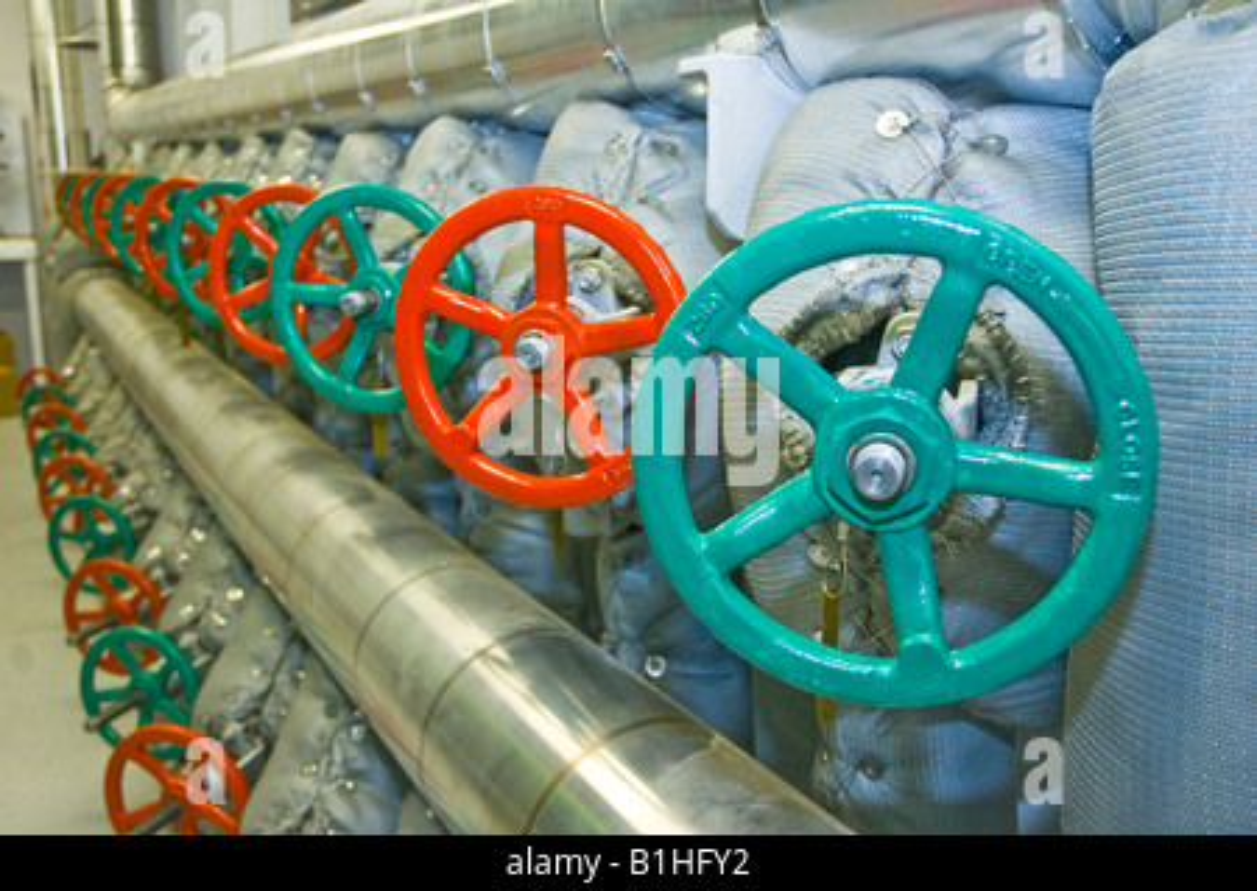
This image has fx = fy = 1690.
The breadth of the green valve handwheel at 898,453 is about 260 mm.
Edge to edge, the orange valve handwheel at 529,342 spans 218 mm.
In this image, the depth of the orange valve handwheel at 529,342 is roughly 1164 mm.
